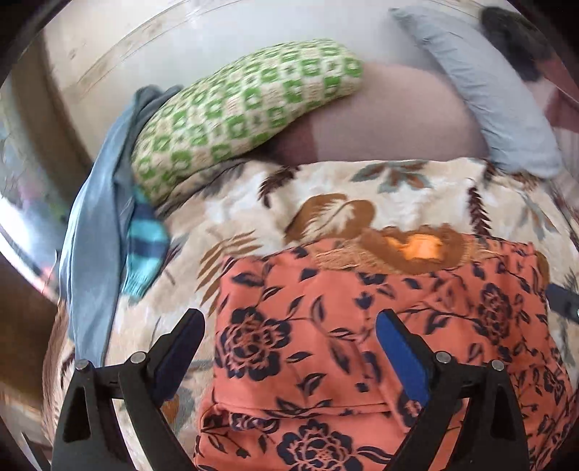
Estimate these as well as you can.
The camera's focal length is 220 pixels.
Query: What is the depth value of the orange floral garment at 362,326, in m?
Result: 0.196
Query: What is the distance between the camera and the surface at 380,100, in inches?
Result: 14.5
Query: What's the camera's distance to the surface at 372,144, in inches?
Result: 16.6
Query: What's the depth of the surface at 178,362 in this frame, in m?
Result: 0.074
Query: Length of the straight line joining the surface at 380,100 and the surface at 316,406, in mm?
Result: 528
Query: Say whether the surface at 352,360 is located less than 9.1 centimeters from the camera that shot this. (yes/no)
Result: No.
